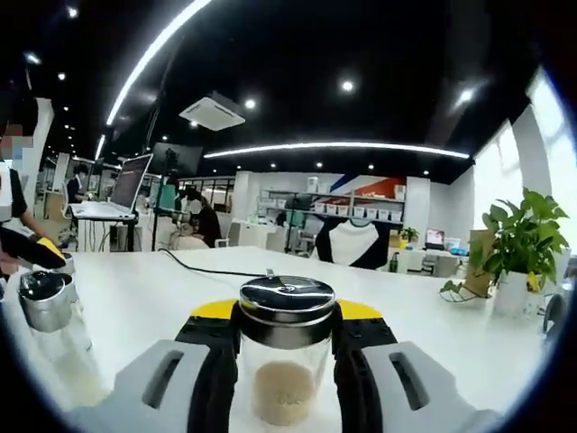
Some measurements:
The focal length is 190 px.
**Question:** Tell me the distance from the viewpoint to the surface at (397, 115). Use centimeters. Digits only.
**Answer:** 257.8

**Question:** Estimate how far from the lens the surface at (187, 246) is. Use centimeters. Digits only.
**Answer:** 180.2

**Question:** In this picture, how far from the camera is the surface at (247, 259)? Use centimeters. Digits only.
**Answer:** 79.1

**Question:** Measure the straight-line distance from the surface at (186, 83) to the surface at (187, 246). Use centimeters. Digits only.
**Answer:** 266.6

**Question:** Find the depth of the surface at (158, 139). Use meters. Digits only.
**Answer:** 4.217

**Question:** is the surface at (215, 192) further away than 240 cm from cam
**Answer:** Yes

